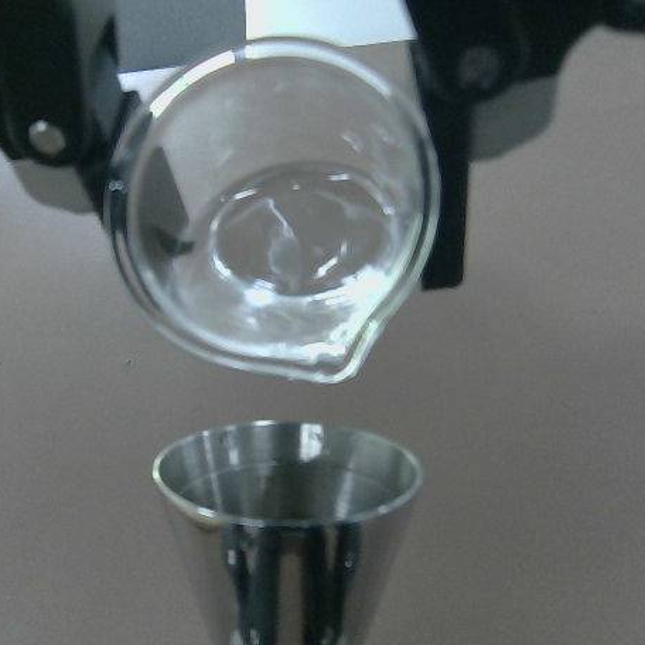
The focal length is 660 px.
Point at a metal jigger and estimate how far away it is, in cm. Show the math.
Position in the image: (282, 600)
Endpoints: (181, 550), (396, 550)
Span in the image = 396 - 181 = 215 px
Physical span ≈ 3.9 cm
Distance from the camera = focal length * physical span / span in the image = 660 * 3.9 / 215 = 12.0 cm
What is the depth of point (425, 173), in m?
0.110
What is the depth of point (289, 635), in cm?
11.6
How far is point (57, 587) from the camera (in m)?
0.315
